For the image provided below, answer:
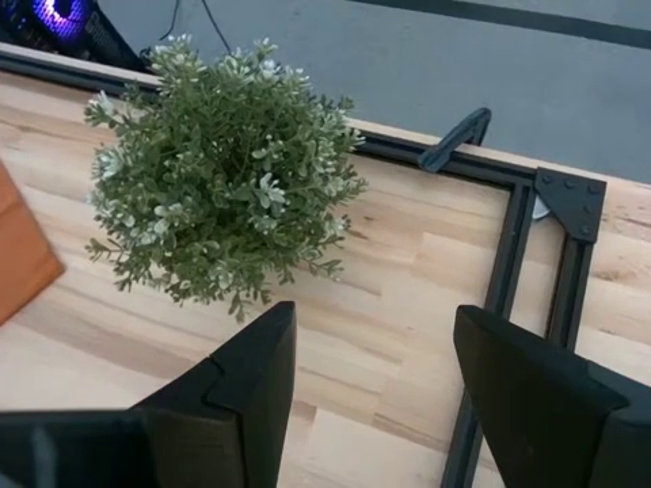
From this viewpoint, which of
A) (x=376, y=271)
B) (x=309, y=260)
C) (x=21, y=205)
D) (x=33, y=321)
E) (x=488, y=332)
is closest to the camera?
(x=488, y=332)

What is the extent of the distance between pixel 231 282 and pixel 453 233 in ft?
0.78

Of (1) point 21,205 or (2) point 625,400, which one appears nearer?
(2) point 625,400

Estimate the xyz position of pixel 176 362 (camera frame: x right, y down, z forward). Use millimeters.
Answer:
(-142, 114, 422)

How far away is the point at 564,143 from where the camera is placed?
4.366 feet

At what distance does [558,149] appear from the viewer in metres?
1.32

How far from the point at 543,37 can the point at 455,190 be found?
4.394 ft

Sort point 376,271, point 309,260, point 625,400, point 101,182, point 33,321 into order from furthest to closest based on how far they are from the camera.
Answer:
point 33,321 → point 376,271 → point 309,260 → point 101,182 → point 625,400

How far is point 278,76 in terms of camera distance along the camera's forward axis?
273mm

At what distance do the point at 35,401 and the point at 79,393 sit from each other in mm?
46

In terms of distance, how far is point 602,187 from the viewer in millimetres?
396

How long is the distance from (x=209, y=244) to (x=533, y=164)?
1.050ft

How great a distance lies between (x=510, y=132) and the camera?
4.475 ft

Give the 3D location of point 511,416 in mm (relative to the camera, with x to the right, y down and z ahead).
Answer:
(35, 32, 82)

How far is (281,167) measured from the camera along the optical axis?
29.3 centimetres

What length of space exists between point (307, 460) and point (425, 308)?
0.17 m

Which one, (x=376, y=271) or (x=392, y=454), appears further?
(x=376, y=271)

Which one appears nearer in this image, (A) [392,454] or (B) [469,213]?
(A) [392,454]

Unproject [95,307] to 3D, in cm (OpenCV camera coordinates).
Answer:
(-23.5, 6.4, 45.0)

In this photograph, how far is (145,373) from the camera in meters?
0.42

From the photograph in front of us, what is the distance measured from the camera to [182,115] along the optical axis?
0.26 metres

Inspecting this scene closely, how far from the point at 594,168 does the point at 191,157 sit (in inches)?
53.67

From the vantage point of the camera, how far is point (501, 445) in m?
0.09
